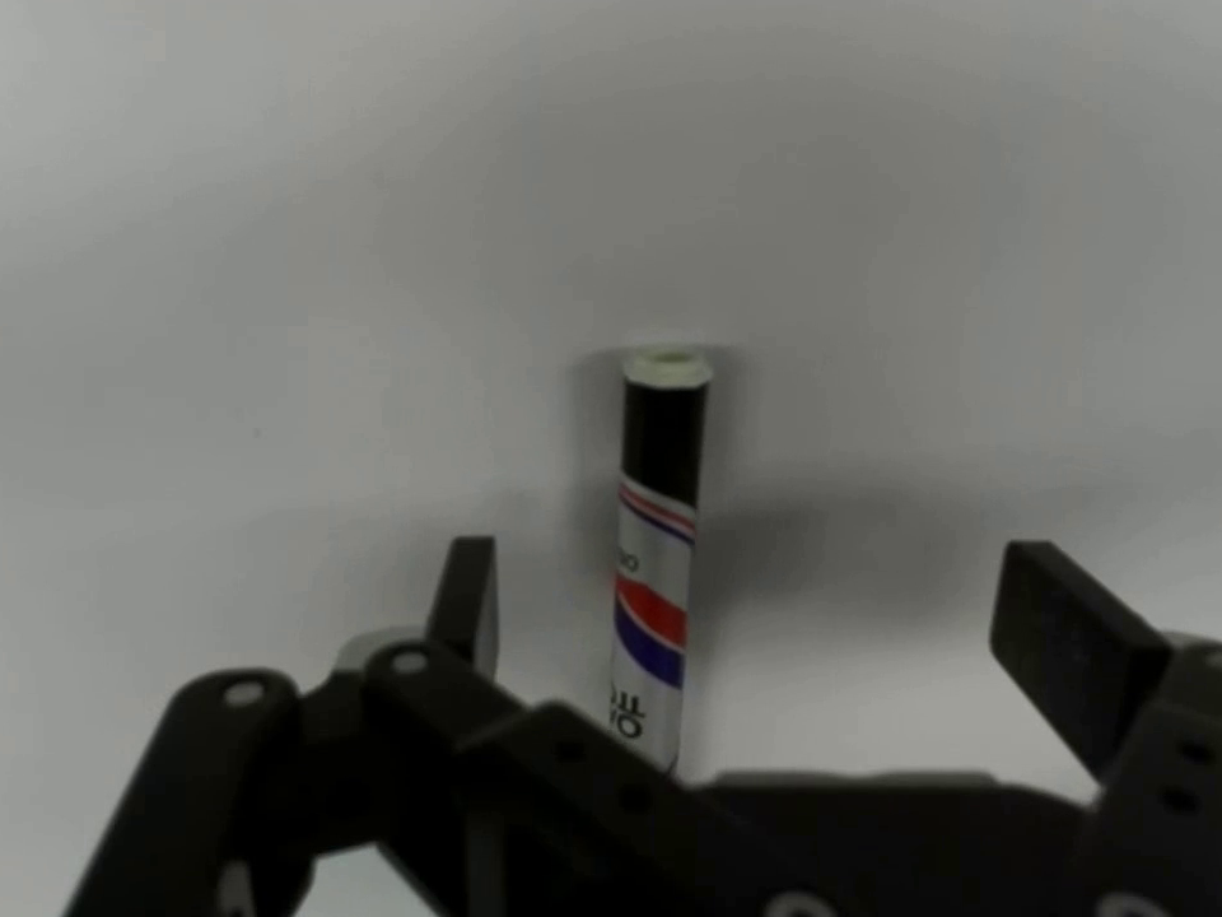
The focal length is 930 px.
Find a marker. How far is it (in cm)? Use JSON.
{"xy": [666, 371], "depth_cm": 16.8}
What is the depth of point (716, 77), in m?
0.162
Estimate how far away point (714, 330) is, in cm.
17.9
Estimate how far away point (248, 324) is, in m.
0.176
